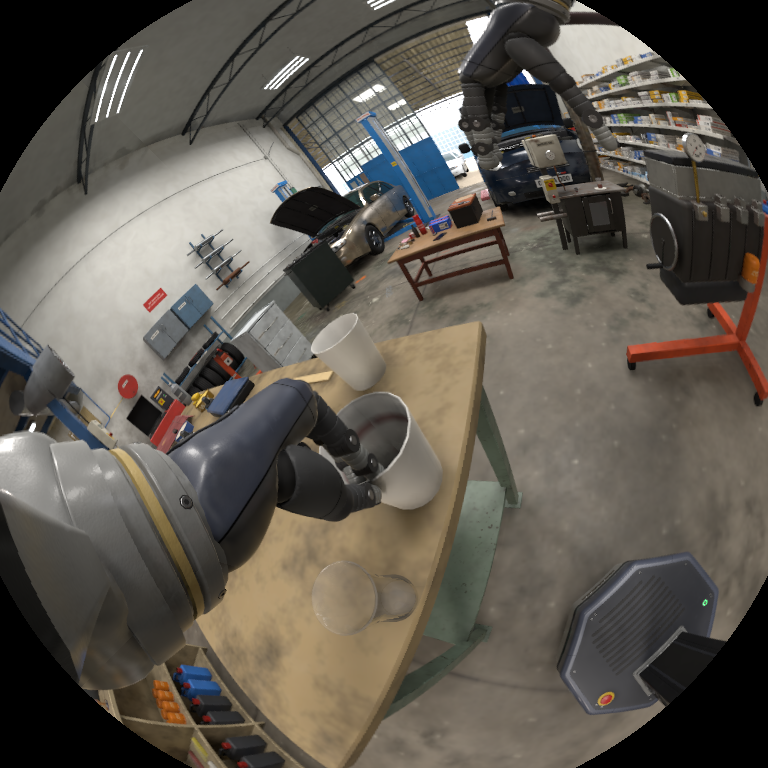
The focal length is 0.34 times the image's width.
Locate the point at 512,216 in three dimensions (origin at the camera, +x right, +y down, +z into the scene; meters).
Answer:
(1.809, -2.358, 2.793)

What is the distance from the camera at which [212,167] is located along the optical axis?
3.776m

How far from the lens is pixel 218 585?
44 mm

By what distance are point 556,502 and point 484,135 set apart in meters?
1.101

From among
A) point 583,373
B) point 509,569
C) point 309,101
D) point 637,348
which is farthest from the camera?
point 309,101

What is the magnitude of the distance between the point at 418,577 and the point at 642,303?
1916 mm

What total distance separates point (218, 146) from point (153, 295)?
15.507 feet

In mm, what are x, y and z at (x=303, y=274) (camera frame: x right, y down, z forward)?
(-1112, -1513, 3238)

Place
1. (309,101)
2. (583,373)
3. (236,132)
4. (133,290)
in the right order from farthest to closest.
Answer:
(309,101), (236,132), (133,290), (583,373)

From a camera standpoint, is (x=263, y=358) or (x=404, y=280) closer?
(x=263, y=358)

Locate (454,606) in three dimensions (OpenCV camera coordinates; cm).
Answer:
(21.1, 66.6, 55.1)

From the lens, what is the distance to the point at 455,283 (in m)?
2.271

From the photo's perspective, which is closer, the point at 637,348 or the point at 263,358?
the point at 637,348

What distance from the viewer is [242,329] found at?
231.8 cm

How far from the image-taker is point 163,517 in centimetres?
3.9

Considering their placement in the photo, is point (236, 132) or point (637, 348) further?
point (236, 132)

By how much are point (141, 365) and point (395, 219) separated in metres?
5.935

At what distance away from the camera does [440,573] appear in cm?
19.9

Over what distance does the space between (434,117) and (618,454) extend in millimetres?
46721

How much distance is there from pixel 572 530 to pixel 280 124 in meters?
11.531

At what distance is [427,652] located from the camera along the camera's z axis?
1.967ft

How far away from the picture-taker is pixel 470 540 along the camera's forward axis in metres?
0.681

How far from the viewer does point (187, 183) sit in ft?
11.040
